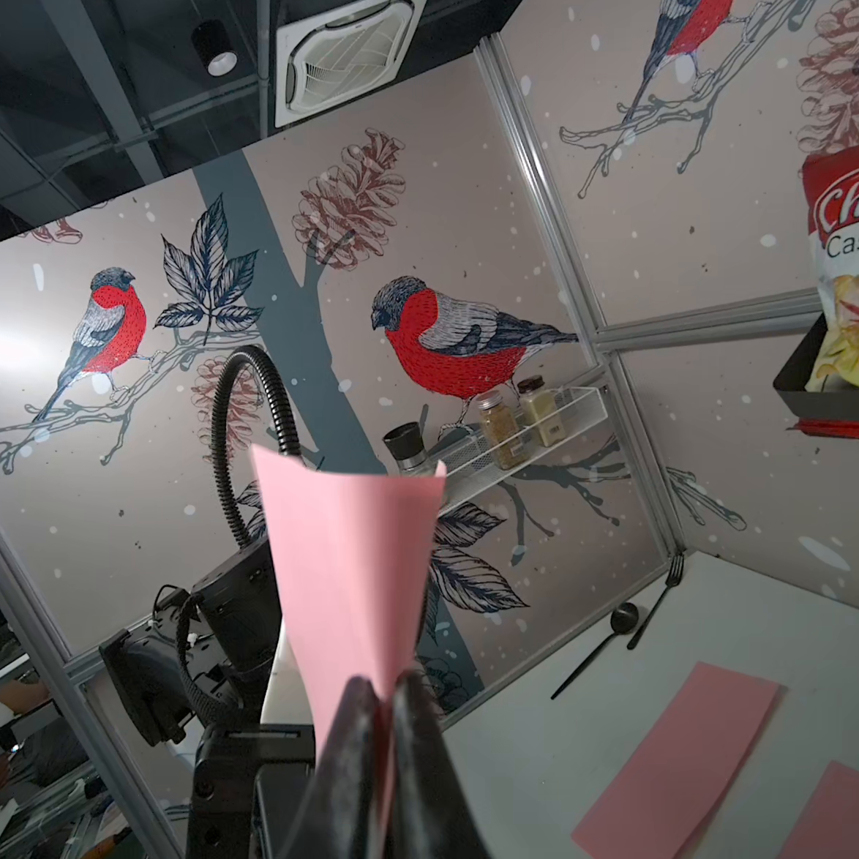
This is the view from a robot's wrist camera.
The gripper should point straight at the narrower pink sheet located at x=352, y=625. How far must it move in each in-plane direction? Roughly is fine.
left by 0.01 m and up by 0.01 m
